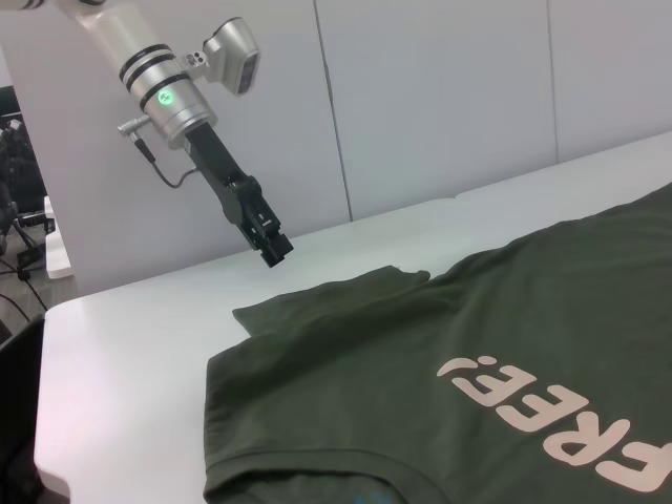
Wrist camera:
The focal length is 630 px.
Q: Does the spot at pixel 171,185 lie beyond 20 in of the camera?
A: Yes.
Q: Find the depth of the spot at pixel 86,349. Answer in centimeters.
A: ~66.6 cm.
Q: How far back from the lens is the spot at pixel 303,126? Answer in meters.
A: ~0.910 m.
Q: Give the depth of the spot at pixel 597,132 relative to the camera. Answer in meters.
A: ~1.084 m.
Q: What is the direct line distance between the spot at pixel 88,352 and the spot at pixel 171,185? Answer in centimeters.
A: ~28.6 cm.
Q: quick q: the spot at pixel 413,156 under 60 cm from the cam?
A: No.
